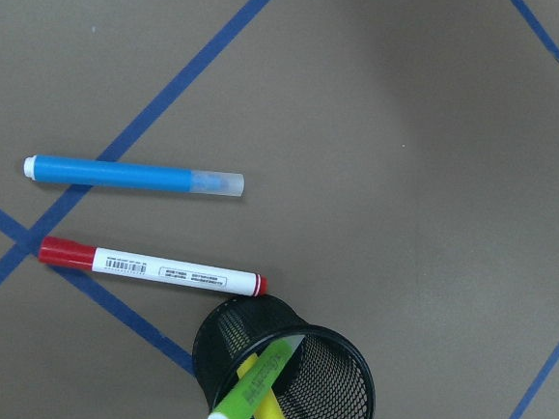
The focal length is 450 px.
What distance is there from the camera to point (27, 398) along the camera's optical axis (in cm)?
27.4

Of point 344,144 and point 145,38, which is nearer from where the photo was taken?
point 145,38

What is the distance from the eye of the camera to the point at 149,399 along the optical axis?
29.6 centimetres

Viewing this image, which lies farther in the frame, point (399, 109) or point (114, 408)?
point (399, 109)

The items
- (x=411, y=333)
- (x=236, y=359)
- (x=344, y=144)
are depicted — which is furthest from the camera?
(x=411, y=333)

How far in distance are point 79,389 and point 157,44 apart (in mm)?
229

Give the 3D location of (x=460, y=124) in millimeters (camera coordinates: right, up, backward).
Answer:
(148, 70, -366)

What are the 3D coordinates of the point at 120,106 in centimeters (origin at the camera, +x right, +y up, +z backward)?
(-10.3, 6.6, -28.6)

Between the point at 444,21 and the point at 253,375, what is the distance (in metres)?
0.306

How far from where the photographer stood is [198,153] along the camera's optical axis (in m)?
0.302

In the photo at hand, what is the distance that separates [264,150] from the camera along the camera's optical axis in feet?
1.038

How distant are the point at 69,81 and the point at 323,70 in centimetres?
17.3

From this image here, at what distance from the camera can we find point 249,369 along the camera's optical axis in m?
0.245

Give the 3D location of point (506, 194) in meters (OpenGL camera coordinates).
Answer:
(0.194, 0.013, -0.383)

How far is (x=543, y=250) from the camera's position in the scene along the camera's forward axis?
0.397 m

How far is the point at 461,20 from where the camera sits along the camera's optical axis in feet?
1.193

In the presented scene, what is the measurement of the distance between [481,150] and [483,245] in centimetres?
8.0

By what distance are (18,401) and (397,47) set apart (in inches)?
14.12

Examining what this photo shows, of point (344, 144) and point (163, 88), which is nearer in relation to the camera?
point (163, 88)

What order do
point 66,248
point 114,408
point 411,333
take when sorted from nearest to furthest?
point 66,248, point 114,408, point 411,333

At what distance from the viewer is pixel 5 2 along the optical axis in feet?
0.869

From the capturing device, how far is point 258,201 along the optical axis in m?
0.316

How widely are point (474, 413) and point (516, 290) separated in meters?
0.112
